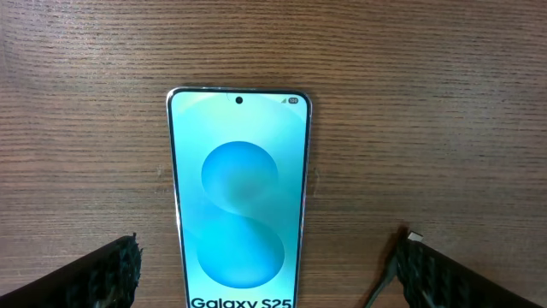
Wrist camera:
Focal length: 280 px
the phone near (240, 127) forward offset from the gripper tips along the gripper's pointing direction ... 6 cm
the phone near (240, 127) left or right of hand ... left
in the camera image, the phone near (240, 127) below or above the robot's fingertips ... above
